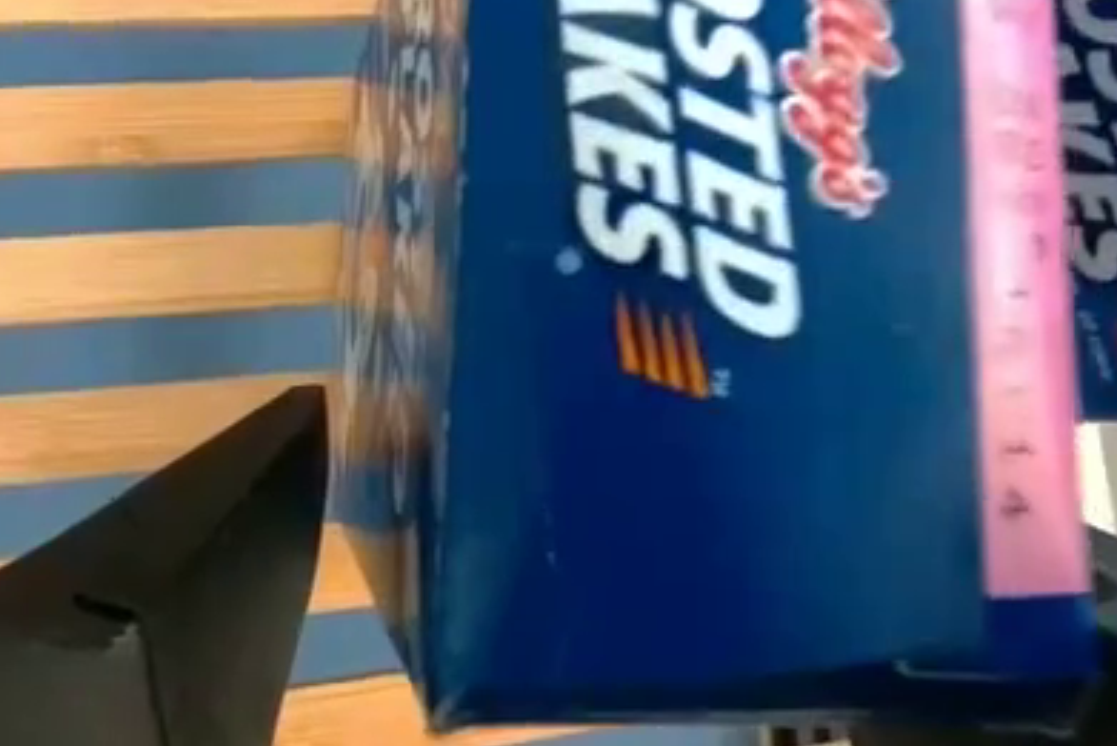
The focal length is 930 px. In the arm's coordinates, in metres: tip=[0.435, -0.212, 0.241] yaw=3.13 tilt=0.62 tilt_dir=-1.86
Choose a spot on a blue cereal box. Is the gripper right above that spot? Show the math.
Blue cereal box: at (704, 470)
Going straight down, the gripper lands at: (564, 434)
Offset right in the image ≈ -0.007 m (as if seen from straight overhead; perspective puts the point's pixel right of the landing spot)
Offset up in the image ≈ -0.006 m
Image right, in the arm's axes = (cos(yaw), sin(yaw)) = (cos(3.13), sin(3.13)) = (-1.000, 0.012)
Image up, in the arm's axes = (-sin(yaw), cos(yaw)) = (-0.012, -1.000)
Move = offset right * image right + offset up * image up = -0.007 * (-1.000, 0.012) + (-0.006) * (-0.012, -1.000) = (0.007, 0.006) m
Goal = tip + move = (0.435, -0.212) + (0.007, 0.006) = (0.442, -0.206) m
Distance to move = sqrt(0.007^2 + 0.006^2) = 0.009 m
Lined up (within 0.02 m)? 0.009 < 0.02, so yes
